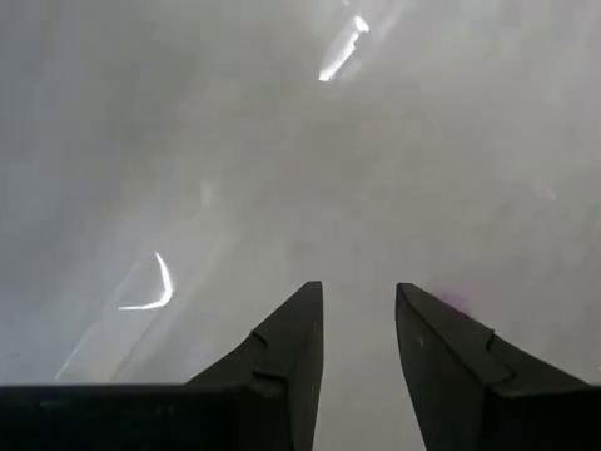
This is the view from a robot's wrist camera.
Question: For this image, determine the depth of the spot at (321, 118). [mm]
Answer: About 139 mm

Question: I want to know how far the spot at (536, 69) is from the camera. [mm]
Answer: About 138 mm

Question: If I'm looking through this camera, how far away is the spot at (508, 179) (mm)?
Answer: About 153 mm

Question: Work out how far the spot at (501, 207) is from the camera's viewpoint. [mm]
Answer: About 157 mm

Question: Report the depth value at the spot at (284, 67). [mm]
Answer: About 132 mm

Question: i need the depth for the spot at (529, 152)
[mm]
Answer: About 149 mm

